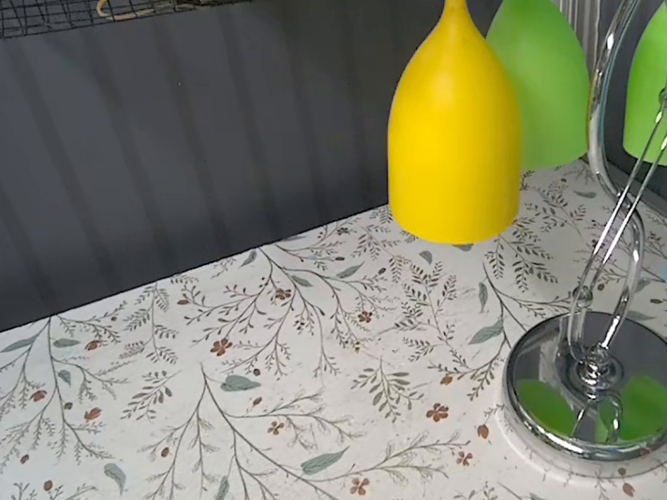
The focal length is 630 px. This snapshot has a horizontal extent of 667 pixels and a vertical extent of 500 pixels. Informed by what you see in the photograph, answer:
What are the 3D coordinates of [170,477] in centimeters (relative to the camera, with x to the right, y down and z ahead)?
(-10.8, 15.2, 49.7)

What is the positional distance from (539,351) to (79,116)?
1.505ft

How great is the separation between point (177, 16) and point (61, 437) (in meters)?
0.349

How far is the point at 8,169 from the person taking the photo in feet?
2.129

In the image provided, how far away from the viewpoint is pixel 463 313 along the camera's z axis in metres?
0.570

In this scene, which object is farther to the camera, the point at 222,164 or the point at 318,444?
the point at 222,164

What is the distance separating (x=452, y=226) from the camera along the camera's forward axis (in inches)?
14.56

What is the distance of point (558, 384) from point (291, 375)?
22.1 centimetres

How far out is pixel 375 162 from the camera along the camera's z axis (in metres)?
0.754

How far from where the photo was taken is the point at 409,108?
349mm

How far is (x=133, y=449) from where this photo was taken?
0.523 metres

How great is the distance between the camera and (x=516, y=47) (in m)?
0.395

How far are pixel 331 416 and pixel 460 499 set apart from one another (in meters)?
0.124

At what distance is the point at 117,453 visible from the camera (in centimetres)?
52.4

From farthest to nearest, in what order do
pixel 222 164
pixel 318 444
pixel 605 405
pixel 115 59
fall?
pixel 222 164, pixel 115 59, pixel 318 444, pixel 605 405

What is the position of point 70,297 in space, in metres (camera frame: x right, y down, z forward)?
(-0.254, 0.044, 0.727)

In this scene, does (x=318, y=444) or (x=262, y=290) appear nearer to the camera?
(x=318, y=444)

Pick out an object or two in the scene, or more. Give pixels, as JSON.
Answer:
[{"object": "chrome wine glass rack", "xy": [593, 397]}, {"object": "yellow wine glass", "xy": [452, 139]}]
